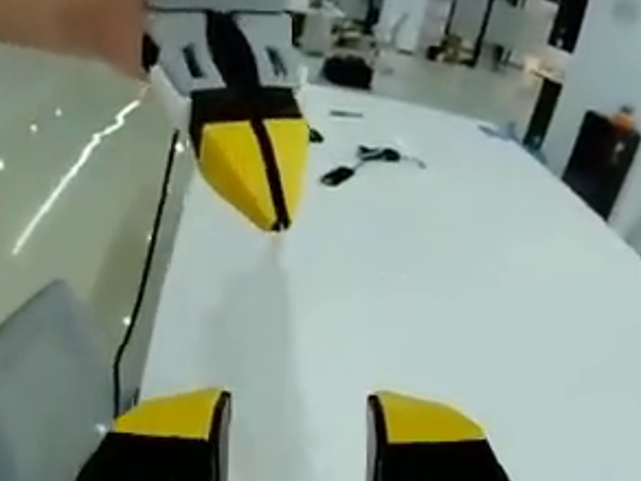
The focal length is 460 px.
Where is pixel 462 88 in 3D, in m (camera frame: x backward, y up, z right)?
(-5.820, 1.988, 1.936)

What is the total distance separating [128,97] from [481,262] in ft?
13.434

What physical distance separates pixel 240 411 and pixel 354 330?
220 mm

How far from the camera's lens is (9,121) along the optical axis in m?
3.070

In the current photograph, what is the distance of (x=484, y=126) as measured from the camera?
187.1 cm

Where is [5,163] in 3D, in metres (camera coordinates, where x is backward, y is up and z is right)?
(-2.584, 0.452, -2.120)

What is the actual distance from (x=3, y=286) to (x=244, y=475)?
195.0 centimetres

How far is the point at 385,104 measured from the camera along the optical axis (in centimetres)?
175.1

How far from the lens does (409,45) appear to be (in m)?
6.482

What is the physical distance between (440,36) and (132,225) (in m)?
5.790

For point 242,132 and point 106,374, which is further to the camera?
point 106,374

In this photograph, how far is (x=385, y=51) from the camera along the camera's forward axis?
6.518m

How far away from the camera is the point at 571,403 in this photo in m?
0.605

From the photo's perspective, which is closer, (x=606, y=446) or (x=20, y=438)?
(x=20, y=438)

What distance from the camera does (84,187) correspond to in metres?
2.649

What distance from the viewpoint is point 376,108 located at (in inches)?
65.88

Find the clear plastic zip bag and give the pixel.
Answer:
(222, 315)

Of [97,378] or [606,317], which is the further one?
[606,317]
